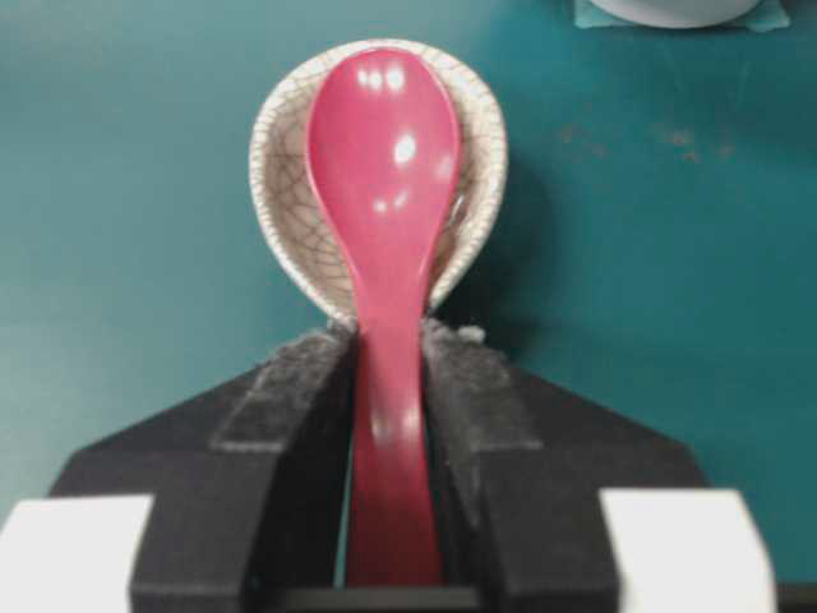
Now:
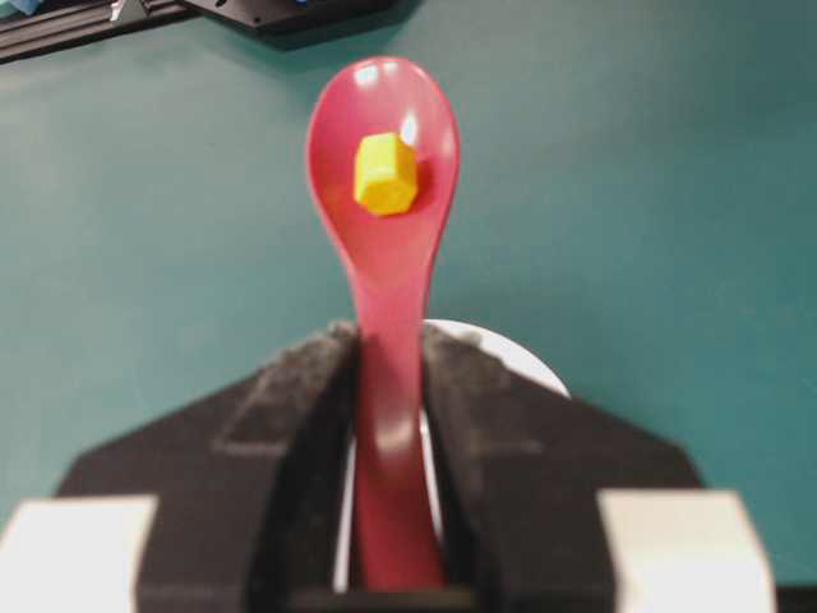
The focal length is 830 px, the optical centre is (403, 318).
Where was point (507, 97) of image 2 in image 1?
out of view
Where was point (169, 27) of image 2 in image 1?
out of view
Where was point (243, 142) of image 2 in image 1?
out of view
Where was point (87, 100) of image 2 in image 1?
out of view
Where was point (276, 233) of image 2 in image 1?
out of view
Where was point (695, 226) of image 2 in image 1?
out of view
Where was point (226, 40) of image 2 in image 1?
out of view
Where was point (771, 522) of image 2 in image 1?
out of view
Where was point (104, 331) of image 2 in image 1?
out of view
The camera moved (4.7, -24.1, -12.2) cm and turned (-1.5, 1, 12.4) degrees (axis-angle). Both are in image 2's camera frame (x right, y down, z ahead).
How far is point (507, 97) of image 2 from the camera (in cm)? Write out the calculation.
Match in image 1: out of view, so can't triangulate
Estimated depth ≈ 53.3 cm
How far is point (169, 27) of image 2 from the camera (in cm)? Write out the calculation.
Match in image 1: out of view, so can't triangulate
Estimated depth ≈ 61.0 cm
